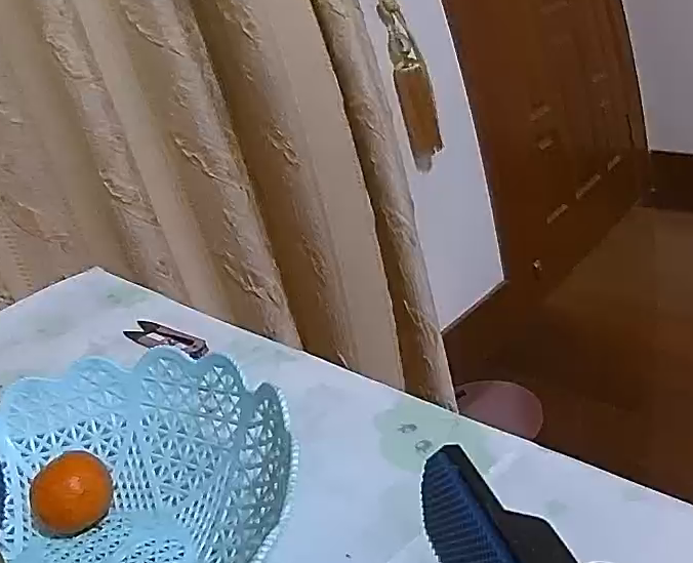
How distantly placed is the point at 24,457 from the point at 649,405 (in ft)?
4.46

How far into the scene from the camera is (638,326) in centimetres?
157.0

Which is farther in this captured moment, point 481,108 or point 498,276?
point 498,276

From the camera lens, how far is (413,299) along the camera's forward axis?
110.8 centimetres

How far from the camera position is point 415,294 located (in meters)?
1.11

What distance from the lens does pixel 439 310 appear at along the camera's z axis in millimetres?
1449

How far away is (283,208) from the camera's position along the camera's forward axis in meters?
0.96

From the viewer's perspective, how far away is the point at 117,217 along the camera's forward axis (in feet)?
2.69

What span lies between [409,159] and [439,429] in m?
1.09

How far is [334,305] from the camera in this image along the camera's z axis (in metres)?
1.02

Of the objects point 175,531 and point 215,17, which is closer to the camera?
point 175,531

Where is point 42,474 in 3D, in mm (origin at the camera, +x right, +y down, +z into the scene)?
(-131, 87, 246)

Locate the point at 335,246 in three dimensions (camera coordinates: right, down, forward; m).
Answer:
(-0.017, -0.055, 0.995)

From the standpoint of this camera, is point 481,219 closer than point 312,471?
No

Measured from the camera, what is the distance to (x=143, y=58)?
0.80m

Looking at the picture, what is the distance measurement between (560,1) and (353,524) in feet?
5.99

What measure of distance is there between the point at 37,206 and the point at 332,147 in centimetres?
44.9

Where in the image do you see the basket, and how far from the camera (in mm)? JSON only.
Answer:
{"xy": [204, 436], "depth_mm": 266}
